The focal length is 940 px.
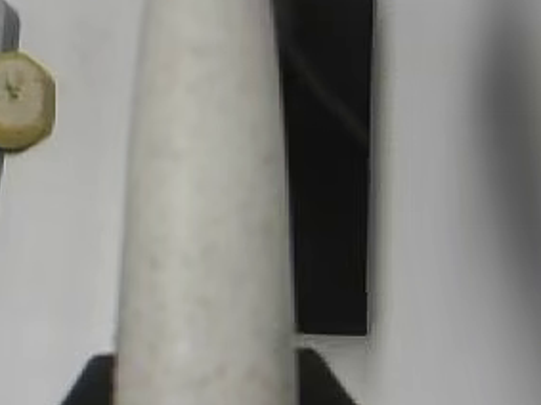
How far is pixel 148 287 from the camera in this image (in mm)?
90

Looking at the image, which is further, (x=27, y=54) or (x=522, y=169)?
(x=27, y=54)

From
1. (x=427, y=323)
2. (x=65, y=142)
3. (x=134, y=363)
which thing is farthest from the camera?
(x=65, y=142)

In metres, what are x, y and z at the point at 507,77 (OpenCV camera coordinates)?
(0.097, -0.051, 0.394)

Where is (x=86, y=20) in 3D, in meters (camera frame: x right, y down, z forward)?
(-0.085, -0.084, 0.431)

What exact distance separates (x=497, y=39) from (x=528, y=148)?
0.05 metres

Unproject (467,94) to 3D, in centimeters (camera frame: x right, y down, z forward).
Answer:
(8.1, -4.4, 39.4)

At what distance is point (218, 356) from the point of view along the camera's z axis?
0.09 metres

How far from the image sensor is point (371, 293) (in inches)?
14.75

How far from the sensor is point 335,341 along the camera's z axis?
0.37 m

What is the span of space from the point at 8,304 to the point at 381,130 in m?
0.17

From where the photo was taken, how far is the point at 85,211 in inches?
15.87

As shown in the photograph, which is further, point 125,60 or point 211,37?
point 125,60

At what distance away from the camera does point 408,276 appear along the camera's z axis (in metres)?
0.38

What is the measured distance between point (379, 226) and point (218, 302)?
29.8cm

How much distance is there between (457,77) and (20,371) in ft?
0.72

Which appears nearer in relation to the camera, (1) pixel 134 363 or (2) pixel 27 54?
(1) pixel 134 363

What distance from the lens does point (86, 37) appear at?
42.9 centimetres

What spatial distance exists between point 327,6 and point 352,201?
0.09 meters

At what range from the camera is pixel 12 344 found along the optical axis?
15.31 inches

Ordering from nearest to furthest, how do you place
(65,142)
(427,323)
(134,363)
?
(134,363) → (427,323) → (65,142)

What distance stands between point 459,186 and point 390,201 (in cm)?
2.8

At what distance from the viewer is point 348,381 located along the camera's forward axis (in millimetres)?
366
